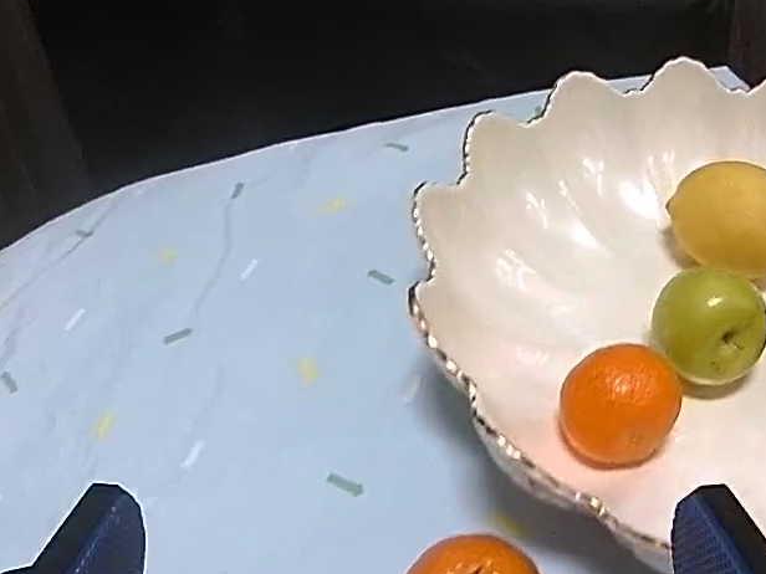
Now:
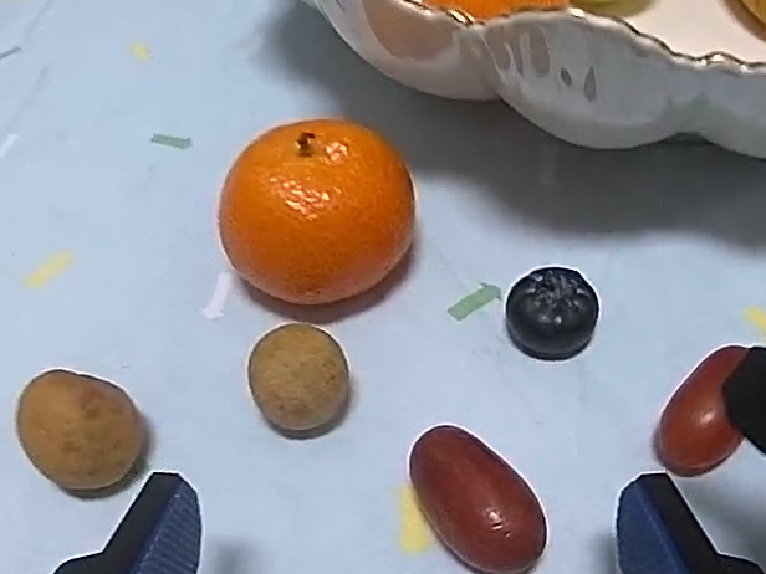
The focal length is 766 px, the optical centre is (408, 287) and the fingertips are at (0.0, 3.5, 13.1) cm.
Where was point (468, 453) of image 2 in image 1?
out of view
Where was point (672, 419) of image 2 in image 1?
out of view
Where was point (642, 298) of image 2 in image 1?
out of view
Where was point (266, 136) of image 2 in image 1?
[436, 548]
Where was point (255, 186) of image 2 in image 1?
out of view
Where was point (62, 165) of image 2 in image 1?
[250, 492]
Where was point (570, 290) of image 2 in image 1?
out of view
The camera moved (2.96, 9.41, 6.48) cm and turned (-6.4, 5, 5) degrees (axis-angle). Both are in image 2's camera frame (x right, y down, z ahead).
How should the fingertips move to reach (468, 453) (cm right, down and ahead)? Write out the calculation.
In image 1: out of view, so can't triangulate
Depth ≈ 14.1 cm
Right of the camera = (x - centre x) · depth / focal length = (468 - 408) · 14.1 / 766 = 1.1 cm
Down from the camera = (y - centre y) · depth / focal length = (453 - 287) · 14.1 / 766 = 3.1 cm
Offset = (right, down, depth) - fingertips = (1.1, 3.1, 14.1) - (0.0, 3.5, 13.1) = (1.1, -0.4, 1.0) cm
Would the fingertips close on that exact spot? maybe
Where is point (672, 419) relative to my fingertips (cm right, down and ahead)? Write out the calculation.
In image 1: out of view, so can't triangulate
Depth ≈ 14.5 cm
Right of the camera ≈ 5.3 cm
Down from the camera ≈ 2.6 cm
Offset = (right, down, depth) - fingertips = (5.3, 2.6, 14.5) - (0.0, 3.5, 13.1) = (5.3, -0.9, 1.4) cm
Would the fingertips close on that exact spot? no
